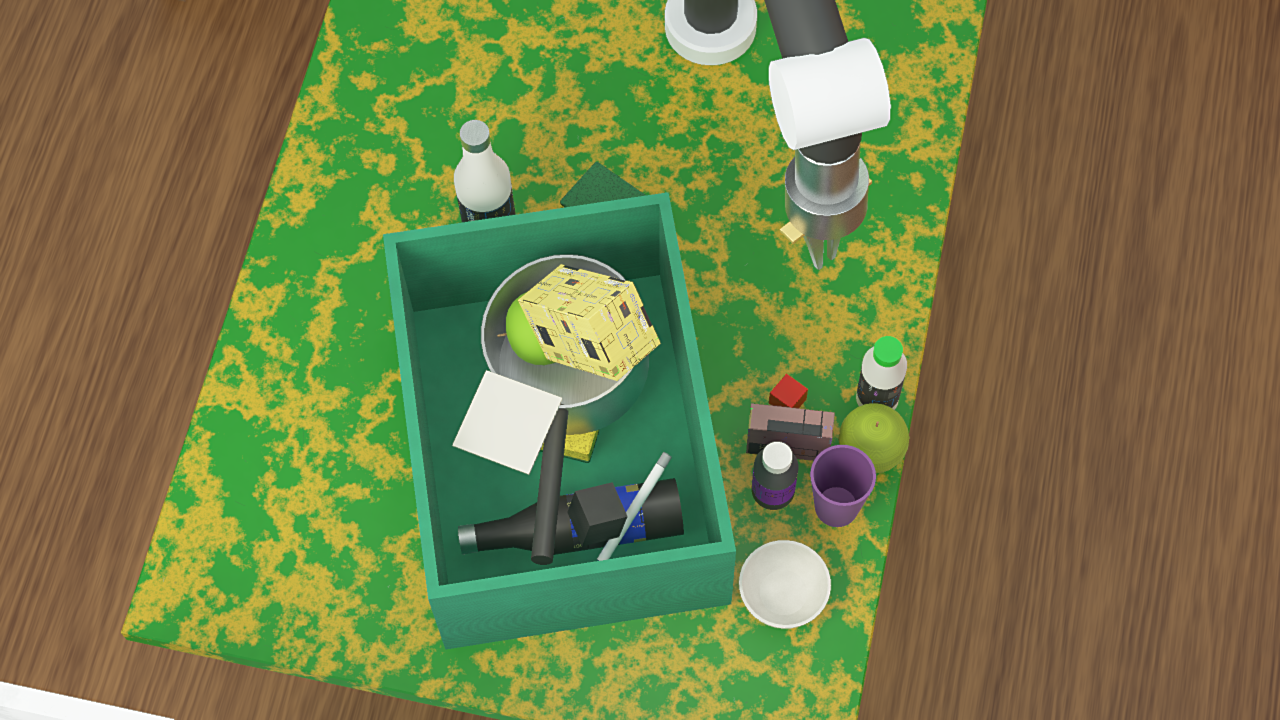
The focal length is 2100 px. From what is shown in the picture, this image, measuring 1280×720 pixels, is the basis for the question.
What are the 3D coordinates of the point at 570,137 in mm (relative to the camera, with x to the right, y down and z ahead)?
(-80, -256, 2421)

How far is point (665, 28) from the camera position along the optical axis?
2.467 metres

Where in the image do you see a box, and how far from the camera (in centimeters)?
(790, 430), 219.2 centimeters

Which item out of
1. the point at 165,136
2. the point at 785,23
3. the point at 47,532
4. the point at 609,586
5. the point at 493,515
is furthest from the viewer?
the point at 165,136

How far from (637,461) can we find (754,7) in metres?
0.572

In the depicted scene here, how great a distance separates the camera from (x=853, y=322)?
2320 mm

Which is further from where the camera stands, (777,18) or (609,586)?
(609,586)

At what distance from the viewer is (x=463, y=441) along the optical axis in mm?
2139

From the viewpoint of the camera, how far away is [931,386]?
3240mm

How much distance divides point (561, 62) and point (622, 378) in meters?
0.488

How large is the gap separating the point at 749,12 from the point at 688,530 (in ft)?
2.069

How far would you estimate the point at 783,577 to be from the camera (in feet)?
7.207

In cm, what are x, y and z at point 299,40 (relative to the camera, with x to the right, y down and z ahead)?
(-56.8, -53.3, 351.2)

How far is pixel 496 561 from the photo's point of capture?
2209mm

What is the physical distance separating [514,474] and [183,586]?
1.200ft

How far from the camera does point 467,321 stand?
232.4 centimetres

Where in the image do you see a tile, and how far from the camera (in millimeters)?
(507, 422), 2140 millimeters

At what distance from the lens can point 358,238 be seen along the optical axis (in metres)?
2.371

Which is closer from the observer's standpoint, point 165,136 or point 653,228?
point 653,228
